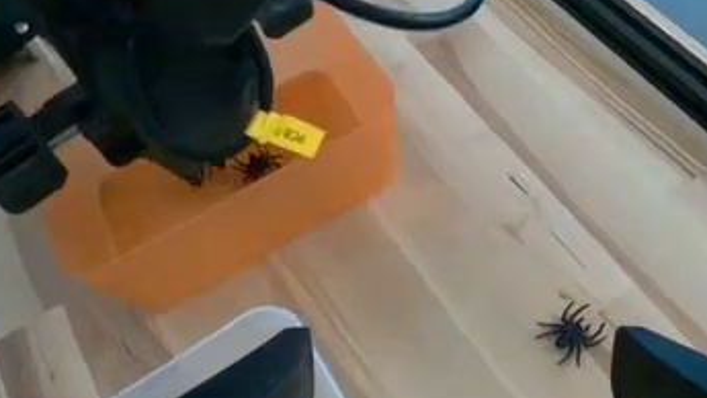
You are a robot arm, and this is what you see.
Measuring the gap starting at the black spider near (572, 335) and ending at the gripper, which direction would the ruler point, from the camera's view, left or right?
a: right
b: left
b
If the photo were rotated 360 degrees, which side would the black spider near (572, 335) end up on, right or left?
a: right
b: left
a
